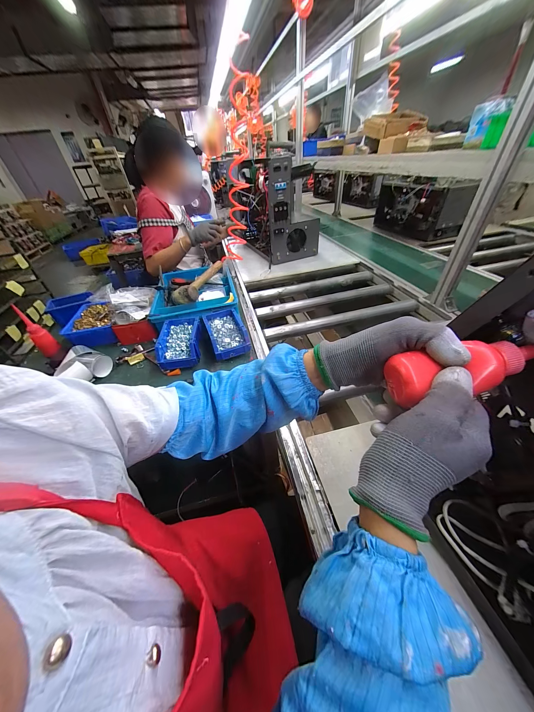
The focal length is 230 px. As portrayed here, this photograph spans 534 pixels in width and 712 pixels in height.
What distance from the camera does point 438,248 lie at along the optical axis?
1.346 m

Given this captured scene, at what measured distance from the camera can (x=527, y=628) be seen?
0.875ft

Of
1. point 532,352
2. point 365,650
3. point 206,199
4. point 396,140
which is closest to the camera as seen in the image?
point 365,650

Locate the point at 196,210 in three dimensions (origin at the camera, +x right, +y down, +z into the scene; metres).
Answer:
(-0.646, -1.336, 2.108)

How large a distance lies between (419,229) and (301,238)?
835 millimetres

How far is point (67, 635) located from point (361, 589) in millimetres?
163

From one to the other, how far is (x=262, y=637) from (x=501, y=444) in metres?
0.510

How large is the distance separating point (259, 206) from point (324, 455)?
138.7 cm

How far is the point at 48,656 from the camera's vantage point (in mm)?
107

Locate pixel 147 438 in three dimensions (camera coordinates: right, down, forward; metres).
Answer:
(-0.129, 0.089, 0.248)

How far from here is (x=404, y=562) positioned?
14.9 cm

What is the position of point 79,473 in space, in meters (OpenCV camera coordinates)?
(-0.151, 0.095, 0.185)

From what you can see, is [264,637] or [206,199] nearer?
[264,637]

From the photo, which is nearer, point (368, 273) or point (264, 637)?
point (264, 637)

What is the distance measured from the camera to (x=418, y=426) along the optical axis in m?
0.167

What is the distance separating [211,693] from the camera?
17.1 centimetres

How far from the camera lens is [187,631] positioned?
193 millimetres

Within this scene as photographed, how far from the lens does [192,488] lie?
2.662ft

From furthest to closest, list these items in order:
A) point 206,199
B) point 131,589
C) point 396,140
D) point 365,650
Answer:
point 206,199 → point 396,140 → point 131,589 → point 365,650

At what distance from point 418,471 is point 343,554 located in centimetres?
8.6

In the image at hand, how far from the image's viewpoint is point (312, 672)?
14.8 centimetres

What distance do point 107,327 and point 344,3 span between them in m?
2.689

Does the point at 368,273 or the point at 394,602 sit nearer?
the point at 394,602
